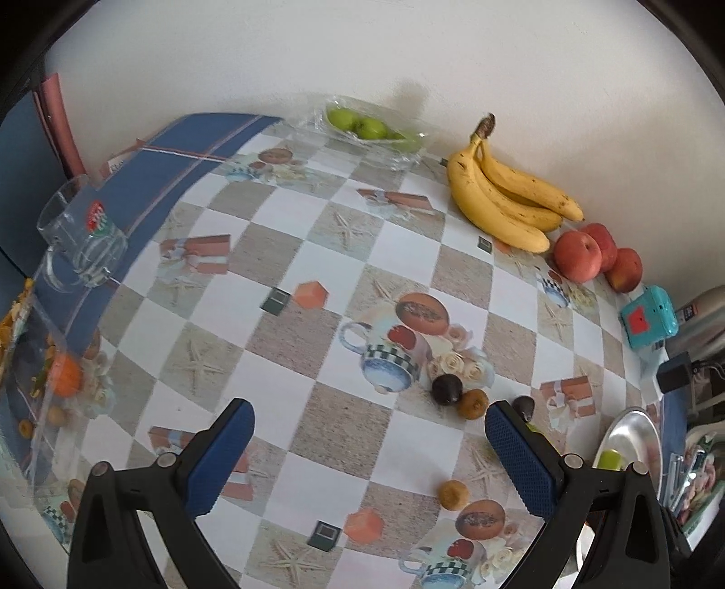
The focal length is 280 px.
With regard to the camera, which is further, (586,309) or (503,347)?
(586,309)

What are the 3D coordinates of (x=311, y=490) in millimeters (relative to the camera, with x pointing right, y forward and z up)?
(-42, 179, -129)

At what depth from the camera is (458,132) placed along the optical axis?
0.34 metres

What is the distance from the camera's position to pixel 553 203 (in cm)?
29.7

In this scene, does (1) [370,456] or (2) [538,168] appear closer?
(1) [370,456]

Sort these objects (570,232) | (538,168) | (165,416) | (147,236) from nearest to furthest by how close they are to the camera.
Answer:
(165,416) < (147,236) < (570,232) < (538,168)

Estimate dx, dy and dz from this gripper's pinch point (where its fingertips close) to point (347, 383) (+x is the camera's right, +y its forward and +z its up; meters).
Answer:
(-0.016, 0.089, -0.017)

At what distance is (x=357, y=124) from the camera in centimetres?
34.0

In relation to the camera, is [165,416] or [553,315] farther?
[553,315]

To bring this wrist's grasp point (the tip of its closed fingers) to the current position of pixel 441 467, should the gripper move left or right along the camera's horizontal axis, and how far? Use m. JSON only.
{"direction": "right", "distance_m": 0.061}

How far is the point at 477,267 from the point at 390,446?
207mm

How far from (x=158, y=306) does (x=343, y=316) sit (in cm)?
18.5

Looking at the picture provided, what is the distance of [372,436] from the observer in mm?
205

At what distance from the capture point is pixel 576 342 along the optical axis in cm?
27.1

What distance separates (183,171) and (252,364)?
0.32 m

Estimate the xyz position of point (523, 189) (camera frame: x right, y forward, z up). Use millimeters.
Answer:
(207, 300, 172)

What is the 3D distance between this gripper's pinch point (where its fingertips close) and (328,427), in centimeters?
9.2

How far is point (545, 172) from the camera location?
0.33 metres

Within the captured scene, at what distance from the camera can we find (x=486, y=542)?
0.561ft

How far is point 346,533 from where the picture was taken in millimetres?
167

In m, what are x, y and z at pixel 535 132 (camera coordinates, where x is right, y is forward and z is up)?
(0.248, 0.285, 0.276)

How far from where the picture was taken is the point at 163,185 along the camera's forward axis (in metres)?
0.28

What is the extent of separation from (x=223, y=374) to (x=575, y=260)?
0.41 meters

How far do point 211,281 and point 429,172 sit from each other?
325 millimetres

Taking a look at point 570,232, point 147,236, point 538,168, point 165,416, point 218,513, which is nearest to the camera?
point 218,513

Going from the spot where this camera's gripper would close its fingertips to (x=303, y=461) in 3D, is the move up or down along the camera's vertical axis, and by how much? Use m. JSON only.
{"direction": "down", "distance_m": 0.073}

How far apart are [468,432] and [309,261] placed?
0.21 m
